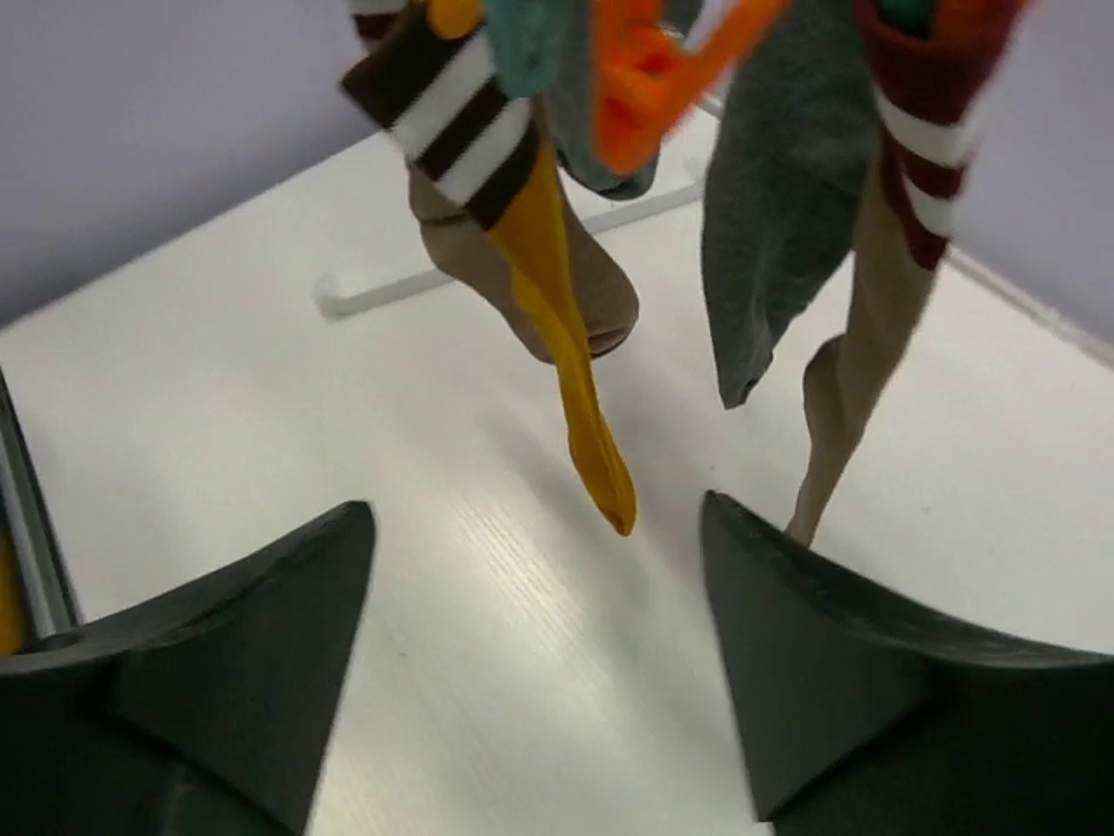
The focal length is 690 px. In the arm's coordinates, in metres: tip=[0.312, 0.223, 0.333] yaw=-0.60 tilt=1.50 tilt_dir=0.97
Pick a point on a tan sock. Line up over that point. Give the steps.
Tan sock: pixel (848, 373)
Going straight down, the gripper lands at: (603, 761)
Offset right in the picture ≈ 0.099 m
Offset up in the picture ≈ 0.076 m
Picture right, in the arm's axes = (cos(yaw), sin(yaw)) = (cos(-0.60), sin(-0.60)) = (0.825, -0.565)
Picture up, in the arm's axes = (-sin(yaw), cos(yaw)) = (0.565, 0.825)
Move = offset right × picture right + offset up × picture up = 0.099 × (0.825, -0.565) + 0.076 × (0.565, 0.825) = (0.125, 0.007) m
New position = tip + move = (0.312, 0.223) + (0.125, 0.007) = (0.437, 0.230) m
Length of the move = √(0.125² + 0.007²) = 0.125 m
Lined up already (within 0.02 m)? 0.125 ≥ 0.02, so no
